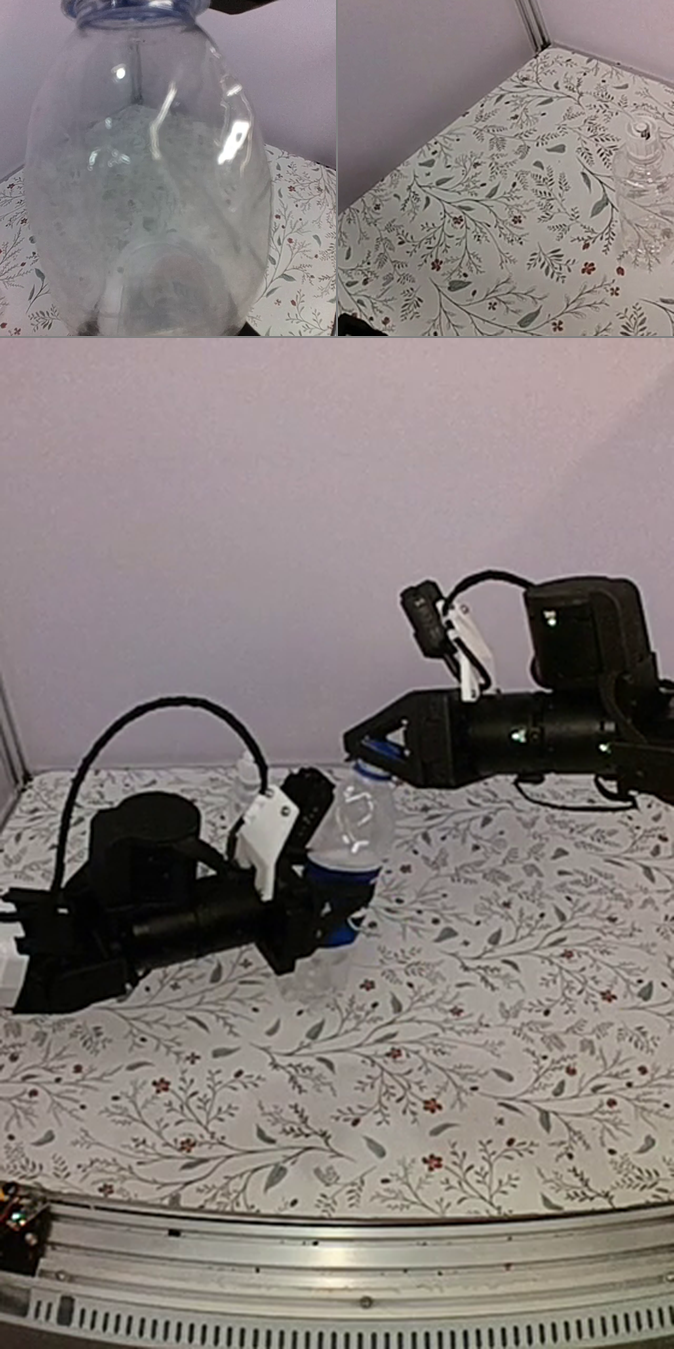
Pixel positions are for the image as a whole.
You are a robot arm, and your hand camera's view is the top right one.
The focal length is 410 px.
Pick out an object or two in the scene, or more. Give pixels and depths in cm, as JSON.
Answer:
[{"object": "plain bottle", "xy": [648, 192], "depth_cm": 38.3}, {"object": "small pale cap", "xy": [642, 130], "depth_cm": 34.9}]

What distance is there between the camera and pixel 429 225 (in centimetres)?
60.6

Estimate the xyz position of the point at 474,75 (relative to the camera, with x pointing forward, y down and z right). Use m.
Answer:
(0.818, -0.188, -0.062)

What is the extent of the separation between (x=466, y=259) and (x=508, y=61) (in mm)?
476

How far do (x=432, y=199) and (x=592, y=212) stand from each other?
0.836ft

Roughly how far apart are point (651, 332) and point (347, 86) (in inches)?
23.17

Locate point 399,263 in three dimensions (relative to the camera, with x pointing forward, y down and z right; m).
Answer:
(0.571, 0.139, -0.152)

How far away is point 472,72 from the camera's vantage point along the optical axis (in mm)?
811

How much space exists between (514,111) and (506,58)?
0.19m

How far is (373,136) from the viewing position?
2.382 ft

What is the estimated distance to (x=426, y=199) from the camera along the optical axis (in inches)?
25.35

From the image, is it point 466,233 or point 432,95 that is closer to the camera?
point 466,233

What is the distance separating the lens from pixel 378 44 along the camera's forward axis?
658 millimetres

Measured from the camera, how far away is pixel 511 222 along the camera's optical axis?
56.2cm

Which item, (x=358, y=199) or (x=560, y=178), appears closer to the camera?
(x=560, y=178)

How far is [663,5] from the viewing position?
1.846 ft

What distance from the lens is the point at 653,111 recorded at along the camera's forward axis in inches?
24.24

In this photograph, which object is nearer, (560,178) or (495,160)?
(560,178)
